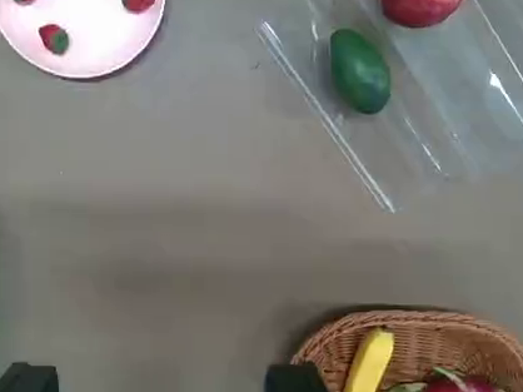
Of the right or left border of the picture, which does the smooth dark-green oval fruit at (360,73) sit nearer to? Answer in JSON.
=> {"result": "right"}
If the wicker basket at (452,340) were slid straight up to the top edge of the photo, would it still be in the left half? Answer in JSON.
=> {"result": "no"}
